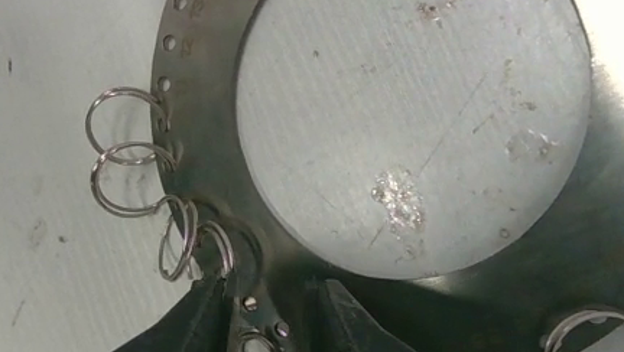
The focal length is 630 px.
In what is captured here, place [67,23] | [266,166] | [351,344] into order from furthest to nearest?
[67,23], [266,166], [351,344]

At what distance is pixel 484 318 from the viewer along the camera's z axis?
0.474ft

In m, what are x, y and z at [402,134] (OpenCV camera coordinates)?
(0.021, -0.010, 0.152)

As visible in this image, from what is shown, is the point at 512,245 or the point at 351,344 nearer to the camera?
the point at 351,344

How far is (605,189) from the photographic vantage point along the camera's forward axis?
0.134m

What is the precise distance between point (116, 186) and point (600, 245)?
132 millimetres

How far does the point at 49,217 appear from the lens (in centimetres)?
20.0

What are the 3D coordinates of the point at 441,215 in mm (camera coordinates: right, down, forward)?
(30, 10, 149)

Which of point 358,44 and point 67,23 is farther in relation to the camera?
point 67,23

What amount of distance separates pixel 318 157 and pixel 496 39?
5.0 centimetres

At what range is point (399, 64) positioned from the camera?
0.152 meters

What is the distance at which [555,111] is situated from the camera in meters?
0.139

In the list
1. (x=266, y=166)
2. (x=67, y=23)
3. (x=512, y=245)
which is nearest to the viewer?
(x=512, y=245)

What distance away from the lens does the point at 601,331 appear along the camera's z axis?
13.5cm

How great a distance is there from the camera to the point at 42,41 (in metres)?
0.197

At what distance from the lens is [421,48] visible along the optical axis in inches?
5.89

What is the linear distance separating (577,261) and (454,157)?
35 millimetres

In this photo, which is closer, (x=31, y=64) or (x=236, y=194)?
(x=236, y=194)

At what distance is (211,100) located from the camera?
0.171m

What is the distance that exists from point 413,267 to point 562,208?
0.036 m

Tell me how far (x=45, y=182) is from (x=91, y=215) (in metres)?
0.021

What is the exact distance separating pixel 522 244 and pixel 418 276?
2.5 centimetres

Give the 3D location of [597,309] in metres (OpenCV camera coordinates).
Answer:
(0.061, 0.029, 0.135)
